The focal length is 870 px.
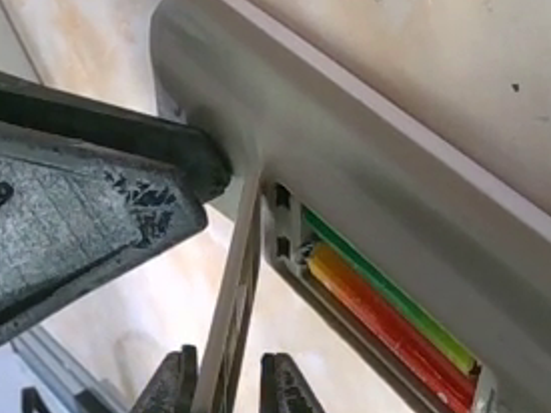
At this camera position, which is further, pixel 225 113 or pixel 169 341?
pixel 169 341

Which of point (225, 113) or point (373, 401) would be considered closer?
point (225, 113)

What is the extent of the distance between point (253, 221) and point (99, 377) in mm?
354

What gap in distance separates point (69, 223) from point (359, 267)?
5.2cm

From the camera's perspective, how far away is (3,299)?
0.526 ft

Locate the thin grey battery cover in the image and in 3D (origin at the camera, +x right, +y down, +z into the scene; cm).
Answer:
(231, 293), at (-0.8, 1.5, 15.2)

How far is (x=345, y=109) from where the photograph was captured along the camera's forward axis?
14.8cm

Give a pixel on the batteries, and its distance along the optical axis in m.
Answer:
(387, 313), 0.146 m

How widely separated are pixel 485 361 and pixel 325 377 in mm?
110

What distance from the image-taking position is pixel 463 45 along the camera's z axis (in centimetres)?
13.5

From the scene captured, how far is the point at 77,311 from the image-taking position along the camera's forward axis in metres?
0.463

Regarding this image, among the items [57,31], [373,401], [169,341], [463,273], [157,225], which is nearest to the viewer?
[463,273]

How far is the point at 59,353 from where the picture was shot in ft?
1.837

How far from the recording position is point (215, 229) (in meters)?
0.251

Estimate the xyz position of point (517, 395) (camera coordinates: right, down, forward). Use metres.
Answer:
(0.034, 0.026, 0.120)

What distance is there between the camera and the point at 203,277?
0.276m

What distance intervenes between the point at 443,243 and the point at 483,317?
1.3 centimetres

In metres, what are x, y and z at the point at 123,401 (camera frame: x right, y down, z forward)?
(-0.082, 0.105, 0.460)

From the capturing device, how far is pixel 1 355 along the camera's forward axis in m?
0.717
